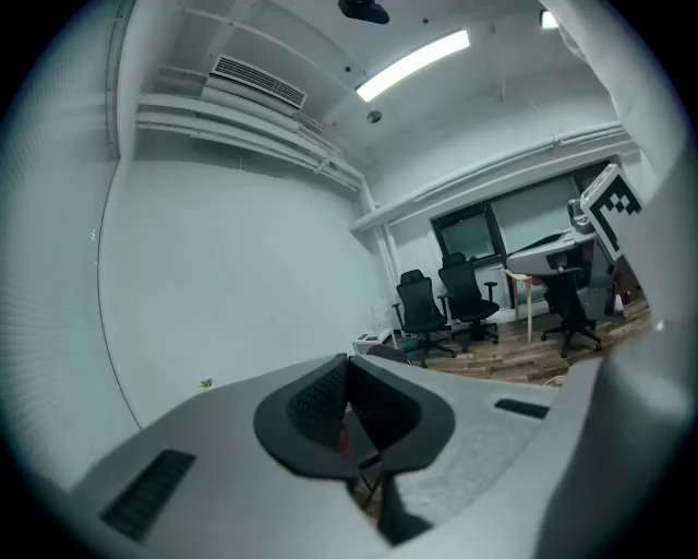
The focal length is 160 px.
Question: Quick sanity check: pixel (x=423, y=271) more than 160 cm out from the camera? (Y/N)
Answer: Y

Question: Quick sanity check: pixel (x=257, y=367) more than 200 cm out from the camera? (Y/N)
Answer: N

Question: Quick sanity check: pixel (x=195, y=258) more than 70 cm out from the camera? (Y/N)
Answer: Y

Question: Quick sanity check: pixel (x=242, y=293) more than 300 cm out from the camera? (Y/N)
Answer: N

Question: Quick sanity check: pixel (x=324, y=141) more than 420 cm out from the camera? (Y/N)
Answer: N

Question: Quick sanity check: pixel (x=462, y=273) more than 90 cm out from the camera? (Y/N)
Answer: Y

